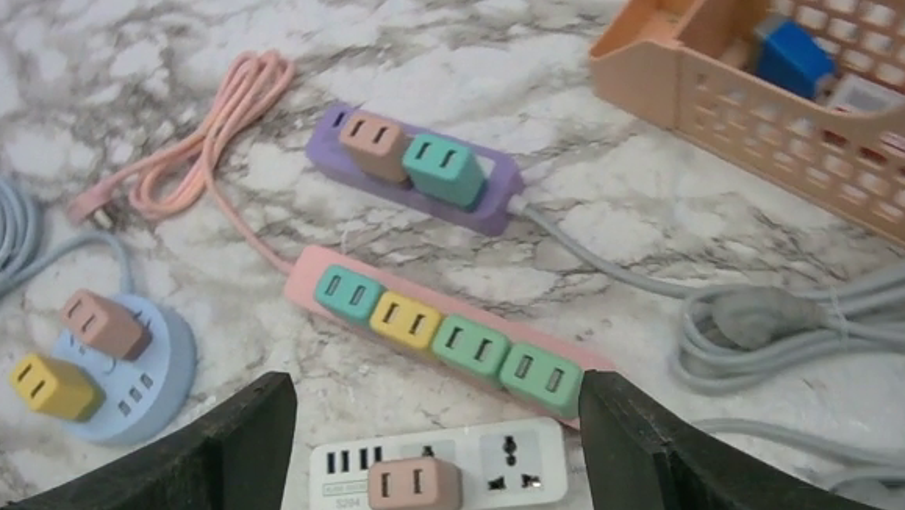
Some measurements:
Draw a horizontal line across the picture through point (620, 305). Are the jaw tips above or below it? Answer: The jaw tips appear below point (620, 305) in the picture.
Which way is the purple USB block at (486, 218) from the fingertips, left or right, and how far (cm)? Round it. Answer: Best guess: 2 centimetres right.
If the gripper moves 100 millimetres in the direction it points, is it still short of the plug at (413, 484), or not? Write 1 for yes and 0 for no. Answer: 0
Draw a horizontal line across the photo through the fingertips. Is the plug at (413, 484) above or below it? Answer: In the photo, the plug at (413, 484) is below the fingertips.
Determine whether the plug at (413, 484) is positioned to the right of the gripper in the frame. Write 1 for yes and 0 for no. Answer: 0
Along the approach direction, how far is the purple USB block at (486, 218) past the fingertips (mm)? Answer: 243 millimetres.
